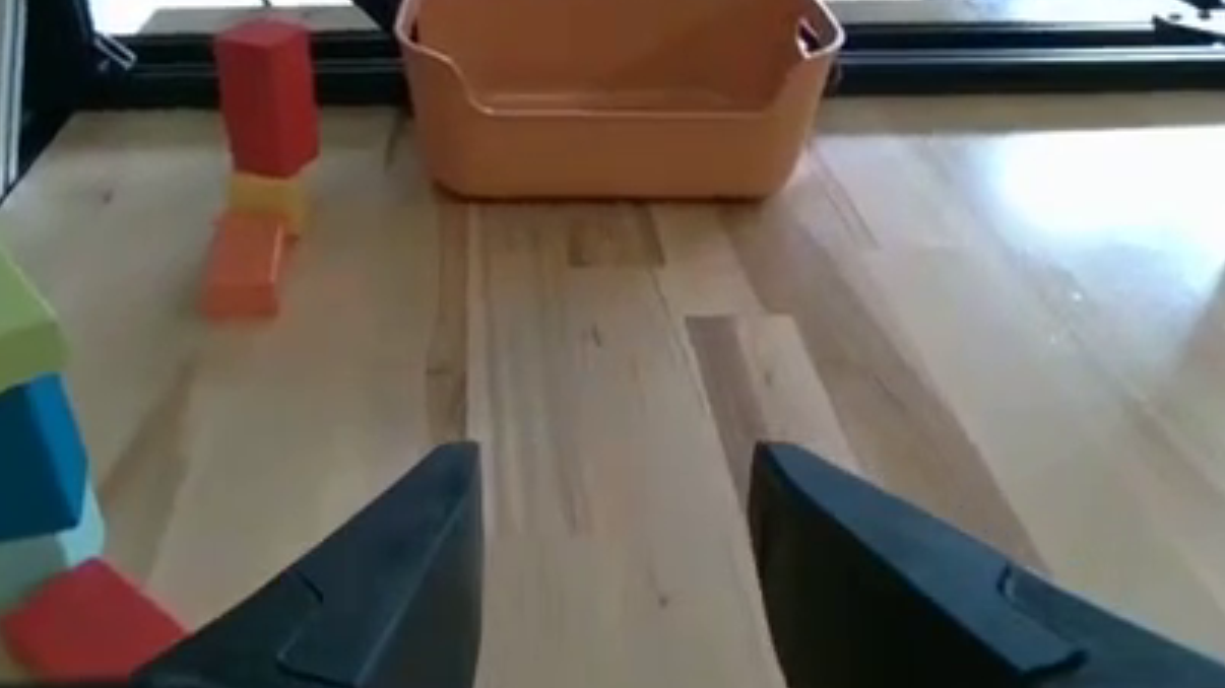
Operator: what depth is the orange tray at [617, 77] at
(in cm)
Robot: 56.5 centimetres
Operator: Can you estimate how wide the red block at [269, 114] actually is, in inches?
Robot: 1.5 inches
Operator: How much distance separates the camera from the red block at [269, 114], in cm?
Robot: 42.5 centimetres
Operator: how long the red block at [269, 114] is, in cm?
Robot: 6.7 centimetres
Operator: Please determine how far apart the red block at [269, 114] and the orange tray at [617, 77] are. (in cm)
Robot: 21.8 centimetres
